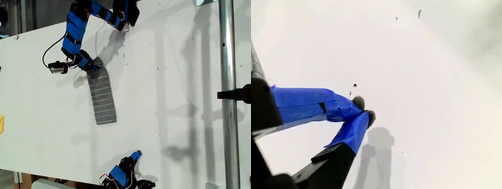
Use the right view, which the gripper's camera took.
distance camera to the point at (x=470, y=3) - 15.7 centimeters
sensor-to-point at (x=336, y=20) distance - 22.8 centimeters
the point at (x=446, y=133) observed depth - 14.3 centimeters
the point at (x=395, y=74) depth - 17.5 centimeters
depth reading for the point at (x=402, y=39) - 17.9 centimeters
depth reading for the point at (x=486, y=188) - 12.4 centimeters
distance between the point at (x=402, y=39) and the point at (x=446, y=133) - 8.7 centimeters
